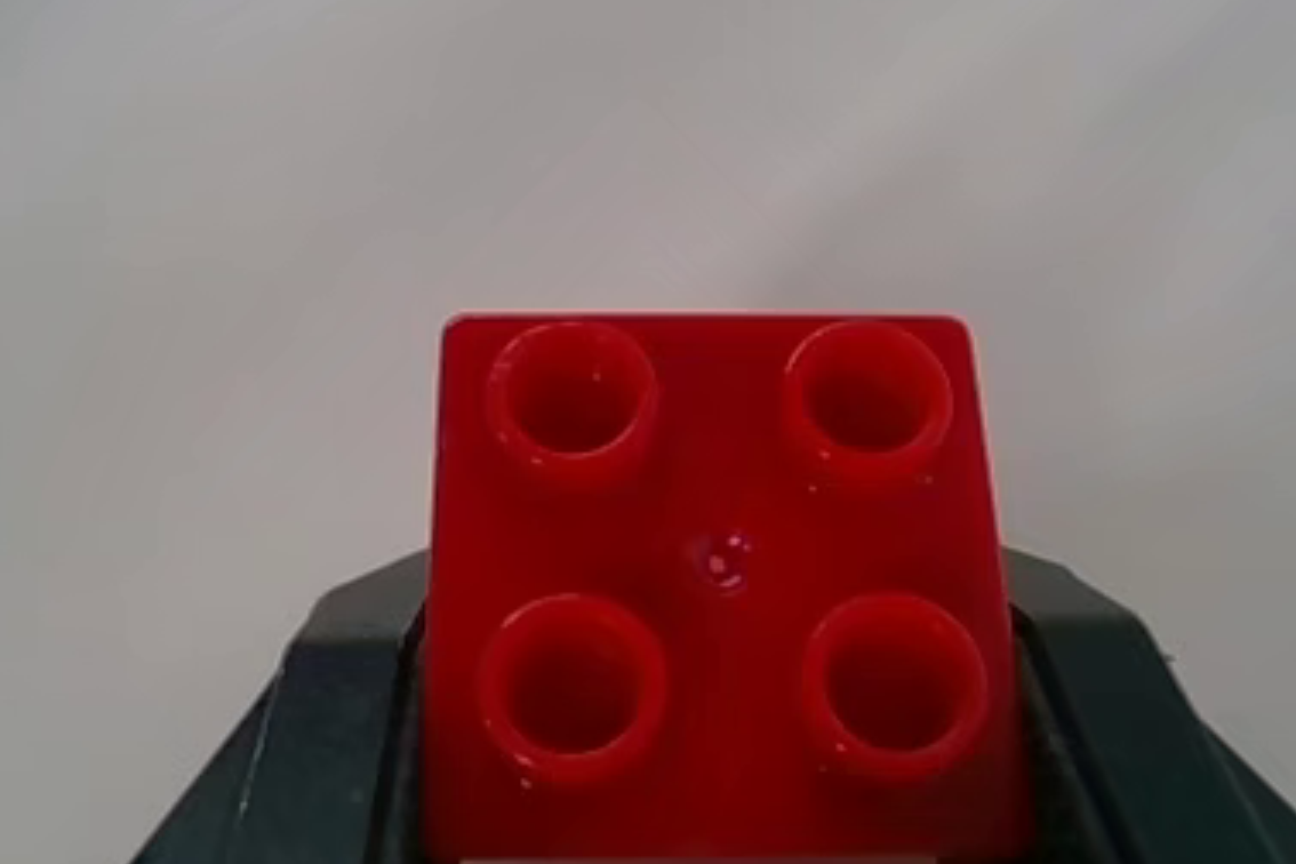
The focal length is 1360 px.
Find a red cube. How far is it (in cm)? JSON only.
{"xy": [725, 608], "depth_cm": 7.2}
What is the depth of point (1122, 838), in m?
0.06
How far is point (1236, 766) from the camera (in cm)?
6.8
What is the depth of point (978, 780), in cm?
6.9
